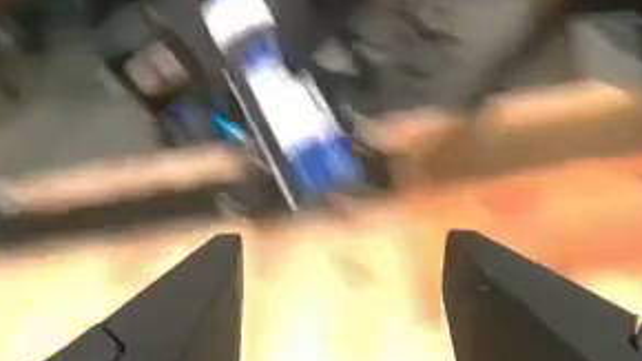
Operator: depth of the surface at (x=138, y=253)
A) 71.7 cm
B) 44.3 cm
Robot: A)
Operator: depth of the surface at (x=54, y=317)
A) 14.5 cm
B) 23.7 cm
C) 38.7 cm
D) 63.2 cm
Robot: D)
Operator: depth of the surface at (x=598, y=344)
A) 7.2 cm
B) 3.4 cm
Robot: A)
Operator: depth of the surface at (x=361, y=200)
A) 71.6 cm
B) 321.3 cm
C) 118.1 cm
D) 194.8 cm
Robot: A)
